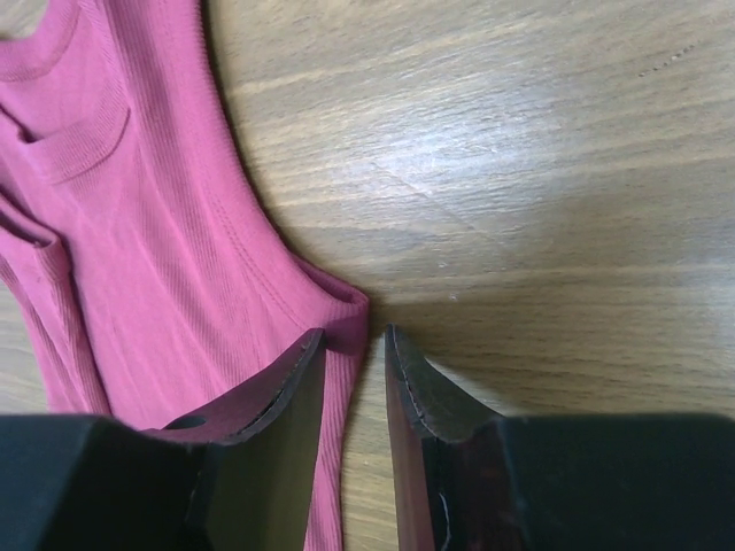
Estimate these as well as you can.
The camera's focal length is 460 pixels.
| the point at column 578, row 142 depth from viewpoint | 4.2 in. |
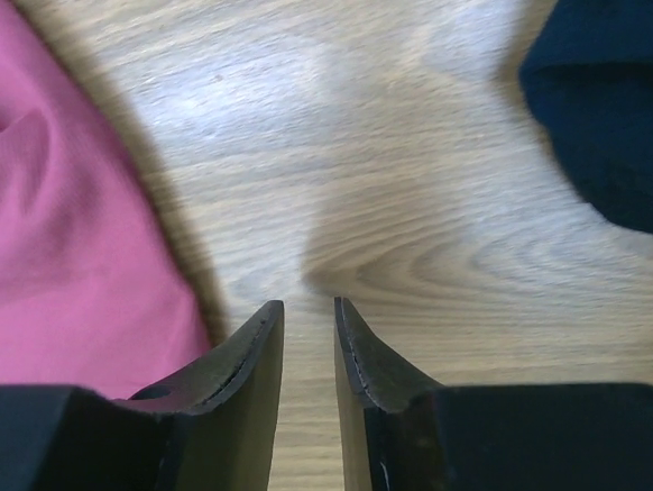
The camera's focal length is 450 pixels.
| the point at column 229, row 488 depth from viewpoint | 2.9 in. |
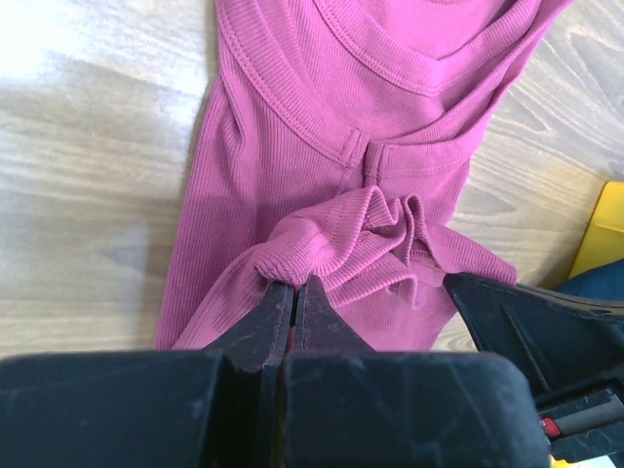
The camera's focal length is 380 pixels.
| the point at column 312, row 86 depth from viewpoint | 7.7 in. |
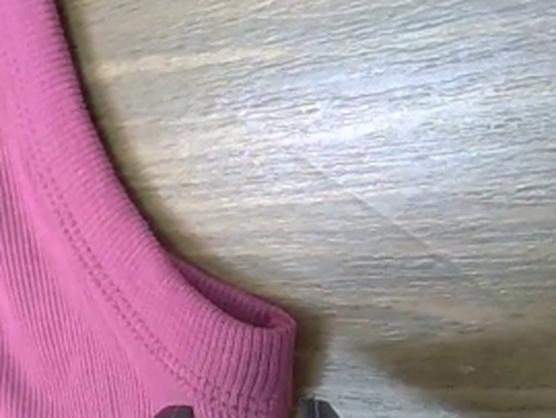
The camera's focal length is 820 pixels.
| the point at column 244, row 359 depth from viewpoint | 6.6 in. |
